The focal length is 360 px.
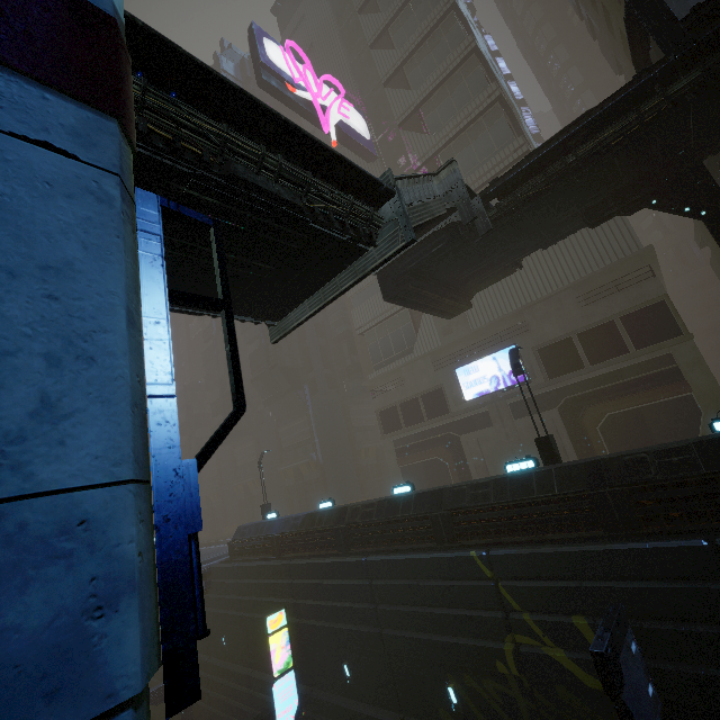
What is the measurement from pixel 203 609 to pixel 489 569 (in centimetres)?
1292

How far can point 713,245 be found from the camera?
977 inches

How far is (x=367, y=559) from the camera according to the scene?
52.5 feet

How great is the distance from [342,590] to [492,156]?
108 feet

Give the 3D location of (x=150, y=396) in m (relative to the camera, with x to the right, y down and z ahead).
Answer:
(-1.35, 0.24, 2.32)

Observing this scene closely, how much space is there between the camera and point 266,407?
162 ft

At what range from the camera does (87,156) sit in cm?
232

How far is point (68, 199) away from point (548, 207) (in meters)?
15.4

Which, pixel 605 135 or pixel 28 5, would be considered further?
pixel 605 135

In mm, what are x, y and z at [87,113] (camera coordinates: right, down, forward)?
(-1847, -1672, 2438)

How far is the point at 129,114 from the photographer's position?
9.28 feet

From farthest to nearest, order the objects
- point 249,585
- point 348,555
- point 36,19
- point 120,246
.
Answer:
point 249,585 → point 348,555 → point 36,19 → point 120,246

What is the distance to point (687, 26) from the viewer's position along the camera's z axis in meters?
10.2

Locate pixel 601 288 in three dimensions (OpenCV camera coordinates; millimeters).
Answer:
(17480, -5175, 26078)

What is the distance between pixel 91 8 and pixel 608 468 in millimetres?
14240

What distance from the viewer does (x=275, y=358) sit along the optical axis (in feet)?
139

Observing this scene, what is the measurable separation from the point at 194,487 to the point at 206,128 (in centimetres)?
521

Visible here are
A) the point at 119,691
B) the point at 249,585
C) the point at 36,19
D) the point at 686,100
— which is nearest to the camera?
the point at 119,691

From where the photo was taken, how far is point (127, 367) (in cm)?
202

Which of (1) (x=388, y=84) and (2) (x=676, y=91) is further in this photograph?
(1) (x=388, y=84)

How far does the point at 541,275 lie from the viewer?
26.2m

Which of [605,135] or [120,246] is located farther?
[605,135]

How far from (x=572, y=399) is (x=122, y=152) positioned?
27309 mm
